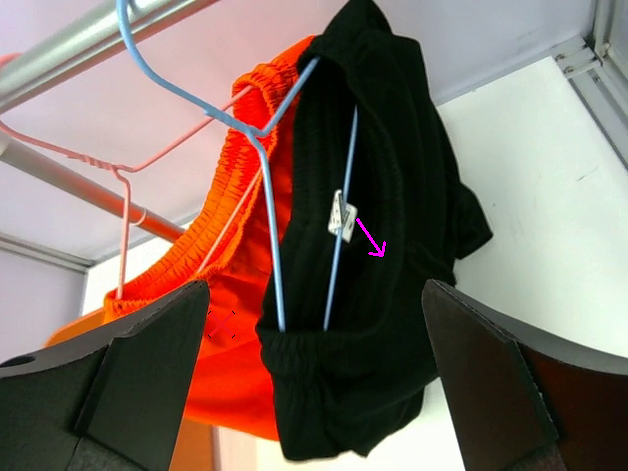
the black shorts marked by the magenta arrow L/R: Right
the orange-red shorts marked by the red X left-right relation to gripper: Left
